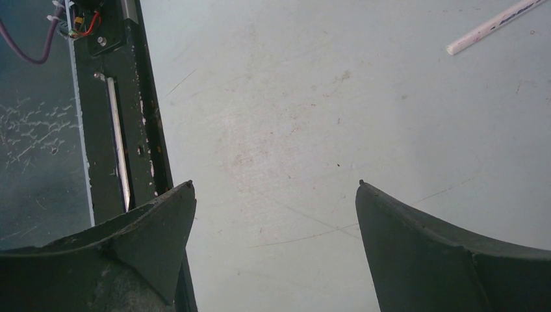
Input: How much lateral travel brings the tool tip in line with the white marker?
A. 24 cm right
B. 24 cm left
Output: A. 24 cm right
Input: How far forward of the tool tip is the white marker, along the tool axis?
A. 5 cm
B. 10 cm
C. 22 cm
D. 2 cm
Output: C. 22 cm
